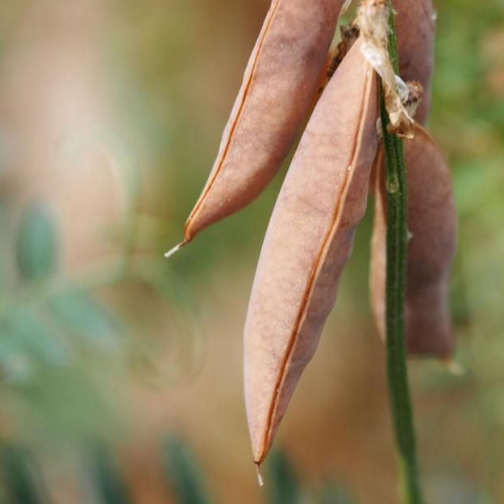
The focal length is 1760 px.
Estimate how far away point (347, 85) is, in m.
0.10
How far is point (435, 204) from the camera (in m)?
0.11
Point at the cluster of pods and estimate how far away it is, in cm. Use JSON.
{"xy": [333, 152], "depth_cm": 9.8}
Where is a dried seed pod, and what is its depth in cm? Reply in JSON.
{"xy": [310, 243], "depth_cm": 9.9}
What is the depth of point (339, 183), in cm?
9.8
